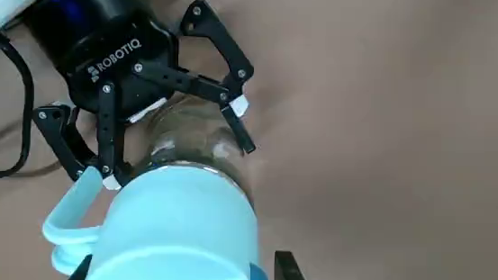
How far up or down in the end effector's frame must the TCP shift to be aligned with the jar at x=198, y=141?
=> up: 48 mm
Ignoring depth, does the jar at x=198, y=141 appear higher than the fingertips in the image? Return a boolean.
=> true
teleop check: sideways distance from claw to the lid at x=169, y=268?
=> left: 4 mm
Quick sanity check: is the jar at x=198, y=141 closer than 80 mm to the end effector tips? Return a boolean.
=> true
